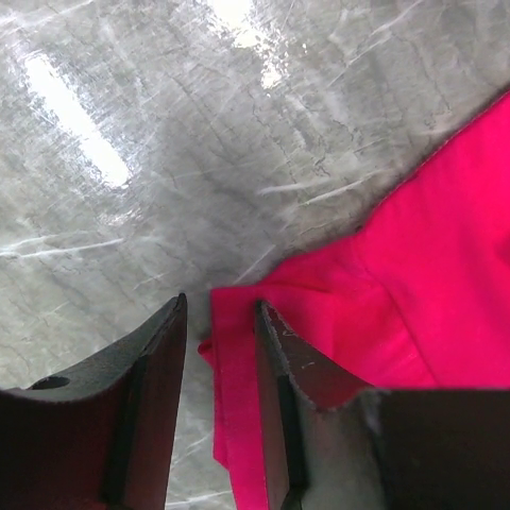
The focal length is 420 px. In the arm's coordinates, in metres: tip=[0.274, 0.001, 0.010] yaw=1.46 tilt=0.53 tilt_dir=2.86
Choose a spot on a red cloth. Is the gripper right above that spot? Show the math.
Red cloth: at (452, 292)
Where the gripper would land: (219, 306)
Error right in the picture ≈ 0.084 m
Error up in the picture ≈ 0.005 m
Picture right, in the arm's axes = (cos(yaw), sin(yaw)) = (cos(1.46), sin(1.46)) = (0.111, 0.994)
Picture up, in the arm's axes = (-sin(yaw), cos(yaw)) = (-0.994, 0.111)
Move = error right × picture right + error up × picture up = 0.084 × (0.111, 0.994) + 0.005 × (-0.994, 0.111) = (0.004, 0.084) m
Goal = tip + move = (0.274, 0.001) + (0.004, 0.084) = (0.278, 0.085) m
Length of the move = √(0.004² + 0.084²) = 0.084 m
Lined up (within 0.02 m)? 0.084 ≥ 0.02, so no
